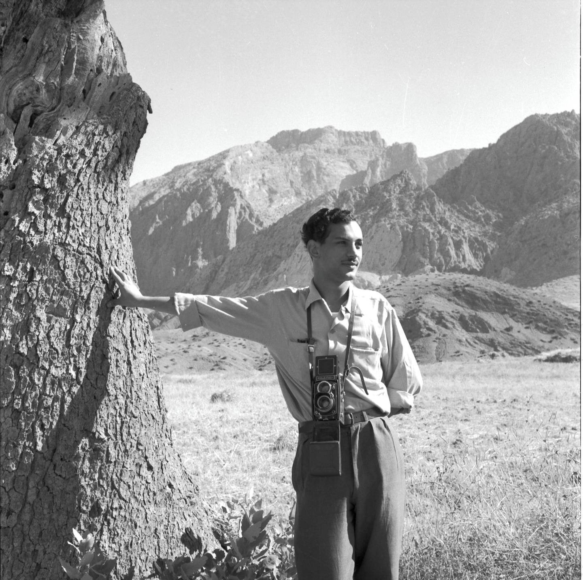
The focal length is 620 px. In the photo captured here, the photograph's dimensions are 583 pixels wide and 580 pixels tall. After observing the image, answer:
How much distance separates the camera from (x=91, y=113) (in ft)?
9.01

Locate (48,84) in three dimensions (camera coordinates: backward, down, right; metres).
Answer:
(-2.69, -0.89, -1.05)

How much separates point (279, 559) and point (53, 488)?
3.45 feet

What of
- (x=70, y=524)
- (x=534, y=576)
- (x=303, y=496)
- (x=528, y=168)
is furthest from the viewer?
(x=528, y=168)

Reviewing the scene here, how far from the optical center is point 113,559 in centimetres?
237

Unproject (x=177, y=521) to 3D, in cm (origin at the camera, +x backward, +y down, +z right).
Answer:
(-280, 105, -52)

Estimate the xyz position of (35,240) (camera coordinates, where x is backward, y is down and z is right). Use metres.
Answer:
(-2.45, -0.19, -1.01)

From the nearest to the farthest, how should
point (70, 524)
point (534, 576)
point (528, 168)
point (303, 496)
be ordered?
1. point (303, 496)
2. point (70, 524)
3. point (534, 576)
4. point (528, 168)

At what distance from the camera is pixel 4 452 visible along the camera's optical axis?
7.70 ft

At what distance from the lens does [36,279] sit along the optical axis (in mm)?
2439

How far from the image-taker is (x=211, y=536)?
3.00m

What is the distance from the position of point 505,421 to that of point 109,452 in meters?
6.57

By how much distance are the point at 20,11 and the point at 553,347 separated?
1330 inches

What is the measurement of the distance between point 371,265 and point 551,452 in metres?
63.2

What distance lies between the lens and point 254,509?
2.69 metres

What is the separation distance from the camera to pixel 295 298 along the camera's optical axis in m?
2.32

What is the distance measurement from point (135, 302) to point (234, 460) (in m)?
3.65

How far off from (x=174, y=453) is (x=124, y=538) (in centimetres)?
47

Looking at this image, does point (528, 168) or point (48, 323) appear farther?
point (528, 168)

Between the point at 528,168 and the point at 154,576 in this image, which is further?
the point at 528,168

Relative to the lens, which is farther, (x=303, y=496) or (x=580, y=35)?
(x=580, y=35)

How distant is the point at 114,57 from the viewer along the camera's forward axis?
2936mm

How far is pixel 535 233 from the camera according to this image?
64.3m
